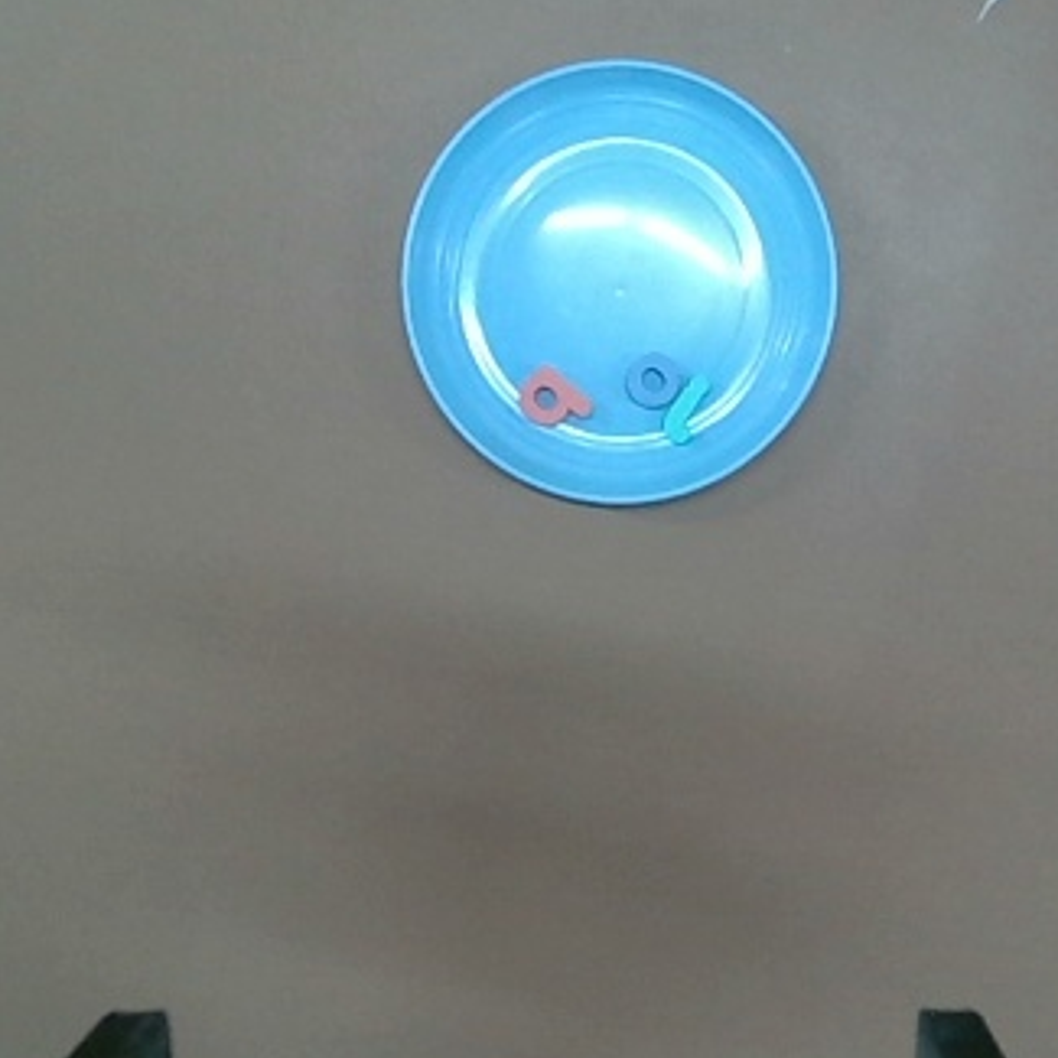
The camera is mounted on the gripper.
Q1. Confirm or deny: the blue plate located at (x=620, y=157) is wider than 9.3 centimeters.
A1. yes

